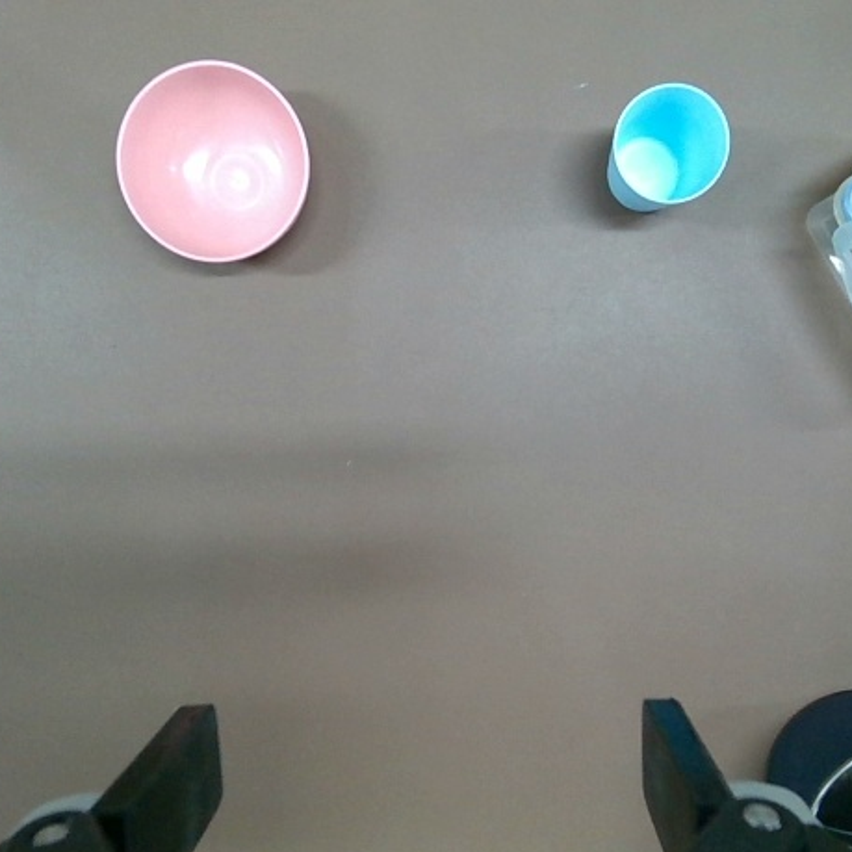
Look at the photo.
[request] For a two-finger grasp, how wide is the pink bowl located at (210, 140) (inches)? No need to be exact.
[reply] 5 inches
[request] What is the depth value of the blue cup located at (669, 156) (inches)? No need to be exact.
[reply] 21 inches
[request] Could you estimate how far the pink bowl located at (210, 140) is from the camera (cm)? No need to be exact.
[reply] 52 centimeters
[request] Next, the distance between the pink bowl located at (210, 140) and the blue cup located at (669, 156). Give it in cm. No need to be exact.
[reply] 34 centimeters
